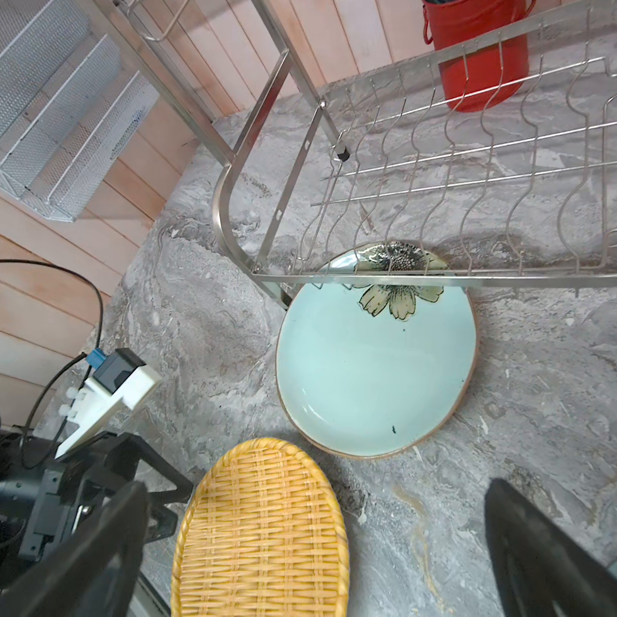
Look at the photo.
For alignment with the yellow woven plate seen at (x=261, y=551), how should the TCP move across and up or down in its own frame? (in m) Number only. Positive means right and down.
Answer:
[-0.043, 0.225]
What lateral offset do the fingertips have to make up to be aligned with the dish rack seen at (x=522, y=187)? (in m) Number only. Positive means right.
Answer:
0.204
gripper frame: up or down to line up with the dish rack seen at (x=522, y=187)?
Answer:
up
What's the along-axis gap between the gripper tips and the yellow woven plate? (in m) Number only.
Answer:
0.113
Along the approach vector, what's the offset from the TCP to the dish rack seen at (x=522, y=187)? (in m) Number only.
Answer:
0.280
